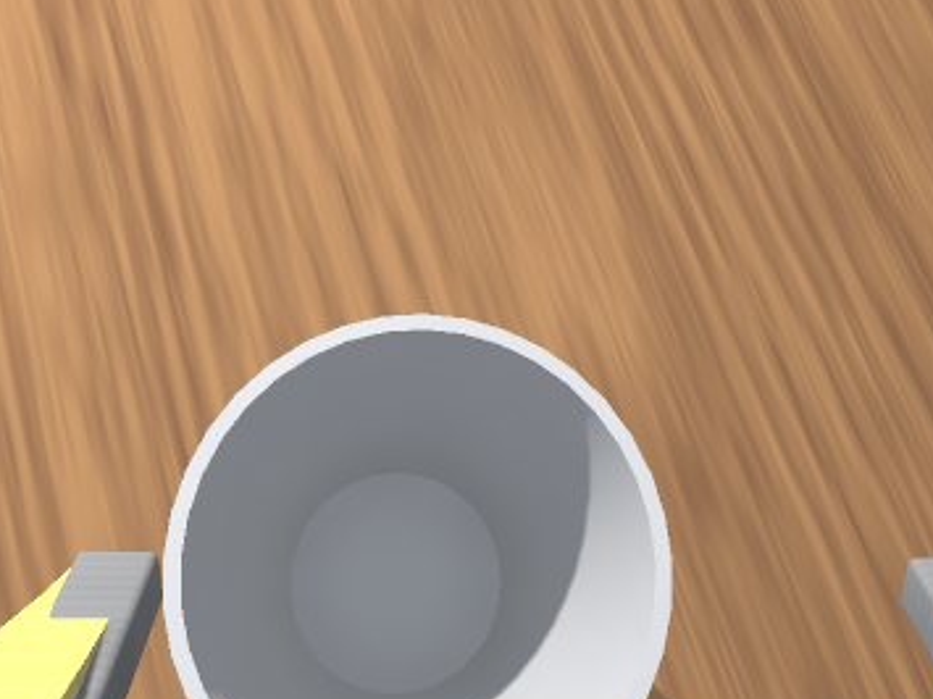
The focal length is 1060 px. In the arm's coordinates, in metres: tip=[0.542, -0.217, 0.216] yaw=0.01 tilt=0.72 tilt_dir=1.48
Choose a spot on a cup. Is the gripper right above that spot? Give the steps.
Cup: at (416, 545)
Spot straight below the gripper: (424, 599)
Gap right in the image ≈ -0.003 m
Gap up in the image ≈ 0.014 m
Image right, in the arm's axes = (cos(yaw), sin(yaw)) = (cos(0.01), sin(0.01)) = (1.000, 0.010)
Image up, in the arm's axes = (-sin(yaw), cos(yaw)) = (-0.010, 1.000)
Move = gap right * image right + gap up * image up = -0.003 * (1.000, 0.010) + 0.014 * (-0.010, 1.000) = (-0.003, 0.014) m
New position = tip + move = (0.542, -0.217) + (-0.003, 0.014) = (0.539, -0.203) m
Length of the move = sqrt((-0.003)^2 + 0.014^2) = 0.014 m
Lined up (within 0.02 m)? 0.014 < 0.02, so yes
